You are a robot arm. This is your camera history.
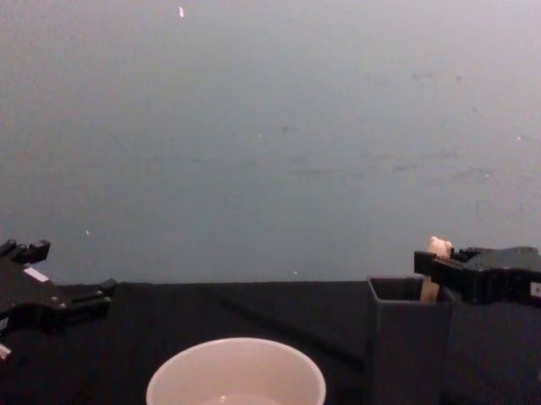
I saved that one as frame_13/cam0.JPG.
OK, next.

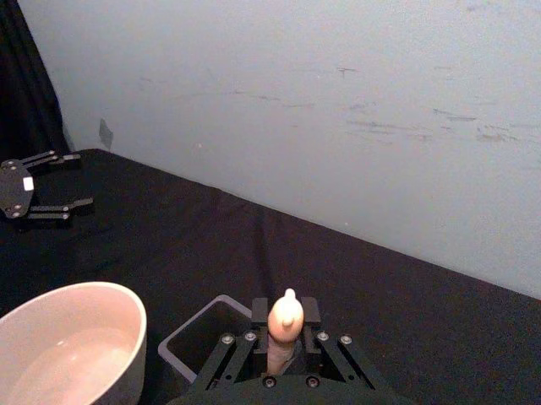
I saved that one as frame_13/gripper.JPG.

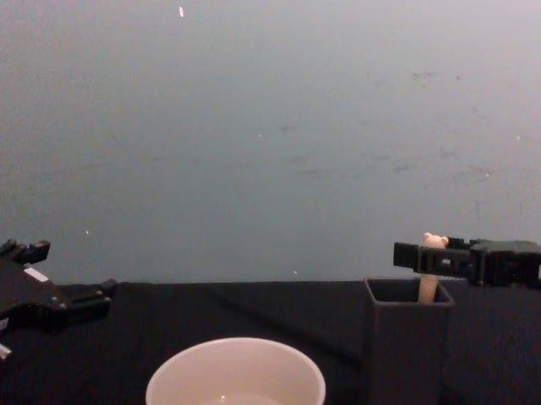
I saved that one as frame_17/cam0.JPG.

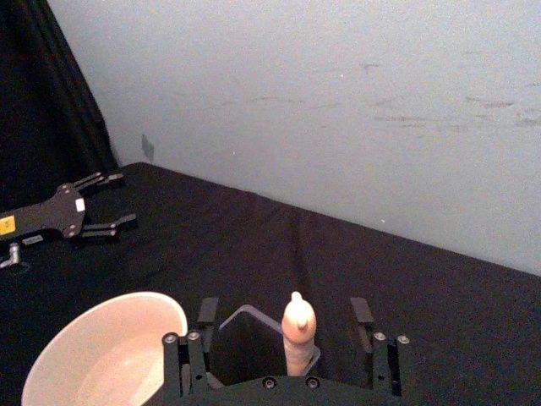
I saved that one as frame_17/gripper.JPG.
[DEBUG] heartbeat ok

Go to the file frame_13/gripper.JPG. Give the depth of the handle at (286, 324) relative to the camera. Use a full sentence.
Relative to the camera, the handle at (286, 324) sits at a depth of 0.141 m.

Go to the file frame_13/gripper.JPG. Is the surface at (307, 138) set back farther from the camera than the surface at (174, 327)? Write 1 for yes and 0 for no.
1

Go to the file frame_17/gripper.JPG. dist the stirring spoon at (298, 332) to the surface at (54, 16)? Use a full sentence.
The direct distance between the stirring spoon at (298, 332) and the surface at (54, 16) works out to 0.998 m.

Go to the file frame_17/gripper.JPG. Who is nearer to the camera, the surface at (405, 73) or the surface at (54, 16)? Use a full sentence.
Of the surface at (405, 73) and the surface at (54, 16), nearest the camera position is the surface at (405, 73).

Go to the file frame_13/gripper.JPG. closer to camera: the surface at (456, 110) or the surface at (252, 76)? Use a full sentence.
Comparing how far the surface at (456, 110) and the surface at (252, 76) are from the camera, the nearer is the surface at (456, 110).

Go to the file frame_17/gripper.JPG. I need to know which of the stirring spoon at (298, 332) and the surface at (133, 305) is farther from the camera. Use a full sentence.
Checking the stirring spoon at (298, 332) against the surface at (133, 305), the farther from the camera turns out to be the surface at (133, 305).

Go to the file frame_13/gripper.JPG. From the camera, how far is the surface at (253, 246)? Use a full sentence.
The depth at the surface at (253, 246) is 0.450 m.

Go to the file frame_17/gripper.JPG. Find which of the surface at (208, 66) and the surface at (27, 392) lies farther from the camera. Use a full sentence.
Depth comparison of the surface at (208, 66) and the surface at (27, 392): the farther is the surface at (208, 66).

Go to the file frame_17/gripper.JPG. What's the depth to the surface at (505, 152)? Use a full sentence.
Relative to the camera, the surface at (505, 152) sits at a depth of 0.322 m.

